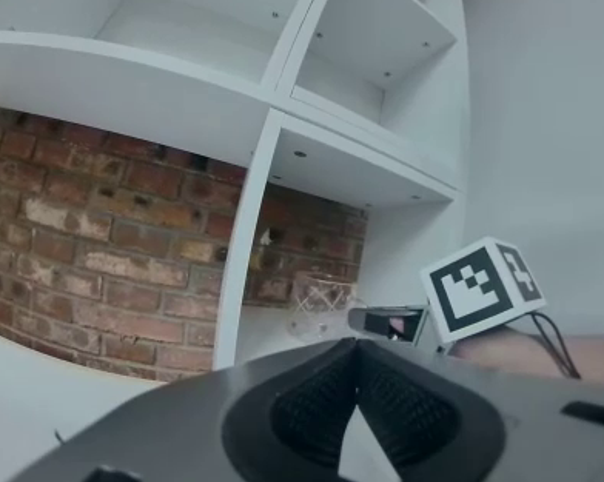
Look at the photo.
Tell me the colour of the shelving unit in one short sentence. The shelving unit is white.
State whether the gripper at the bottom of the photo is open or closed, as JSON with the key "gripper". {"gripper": "closed"}
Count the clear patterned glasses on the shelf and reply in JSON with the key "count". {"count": 1}
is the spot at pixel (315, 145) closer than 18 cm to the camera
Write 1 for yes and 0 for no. 0
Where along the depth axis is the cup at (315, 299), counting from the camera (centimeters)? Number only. 29.5
